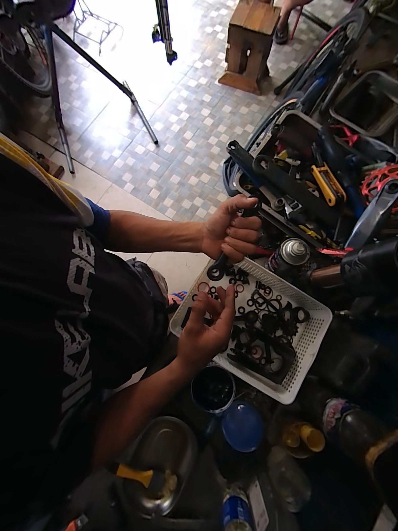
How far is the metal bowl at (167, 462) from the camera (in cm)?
50.0
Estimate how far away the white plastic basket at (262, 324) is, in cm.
51.0
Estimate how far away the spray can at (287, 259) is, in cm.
49.1
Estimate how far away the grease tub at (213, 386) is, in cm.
49.3
